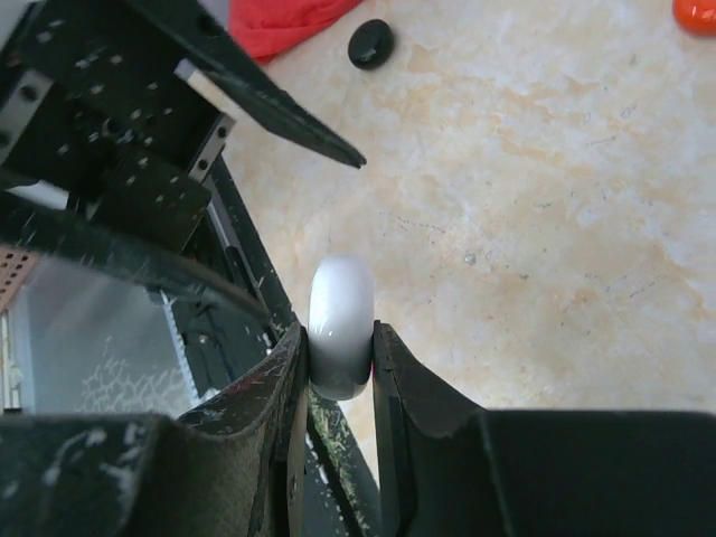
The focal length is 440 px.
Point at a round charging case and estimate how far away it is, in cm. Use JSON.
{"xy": [340, 319], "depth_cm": 12.6}
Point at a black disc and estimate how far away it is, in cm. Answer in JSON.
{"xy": [370, 41], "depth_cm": 42.3}
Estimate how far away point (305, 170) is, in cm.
46.3
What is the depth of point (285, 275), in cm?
44.6
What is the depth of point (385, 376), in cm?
10.1
